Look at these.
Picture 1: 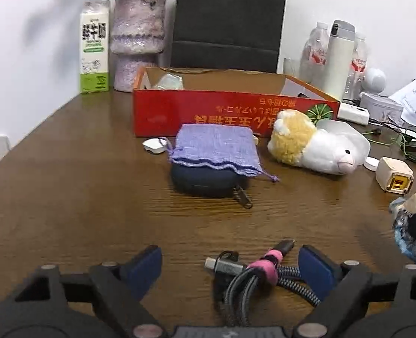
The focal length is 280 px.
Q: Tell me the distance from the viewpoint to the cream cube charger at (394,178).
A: 307 mm.
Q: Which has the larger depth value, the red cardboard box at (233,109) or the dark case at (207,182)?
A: The red cardboard box.
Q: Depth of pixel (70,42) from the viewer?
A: 680 mm.
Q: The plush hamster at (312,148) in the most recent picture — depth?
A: 328 mm.
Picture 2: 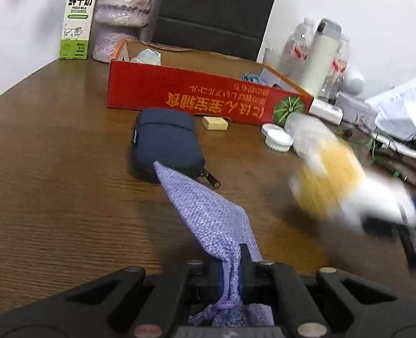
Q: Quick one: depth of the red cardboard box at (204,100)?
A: 412 mm.
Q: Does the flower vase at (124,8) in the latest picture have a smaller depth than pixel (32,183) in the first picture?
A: No.
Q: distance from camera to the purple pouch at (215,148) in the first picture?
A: 298 mm.
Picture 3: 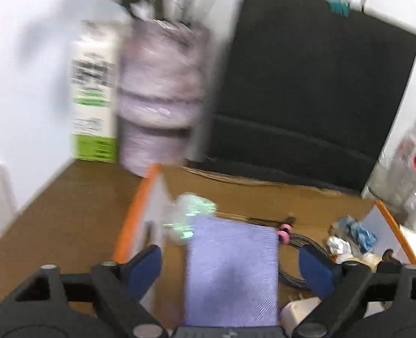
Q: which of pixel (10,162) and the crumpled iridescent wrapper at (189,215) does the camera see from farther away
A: Pixel (10,162).
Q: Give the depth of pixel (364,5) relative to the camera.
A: 361 mm.
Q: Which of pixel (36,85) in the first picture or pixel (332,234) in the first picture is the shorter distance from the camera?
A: Pixel (332,234) in the first picture.
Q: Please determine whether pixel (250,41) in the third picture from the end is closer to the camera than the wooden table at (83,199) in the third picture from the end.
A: No.
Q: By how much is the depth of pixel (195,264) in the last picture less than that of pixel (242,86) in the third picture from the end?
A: 352 mm.
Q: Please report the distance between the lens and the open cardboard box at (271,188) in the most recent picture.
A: 367 mm.
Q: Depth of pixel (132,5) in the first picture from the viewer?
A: 545 mm.
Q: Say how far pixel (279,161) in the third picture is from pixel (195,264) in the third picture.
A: 208 mm.
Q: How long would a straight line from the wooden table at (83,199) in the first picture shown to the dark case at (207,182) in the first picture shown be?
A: 130 mm.
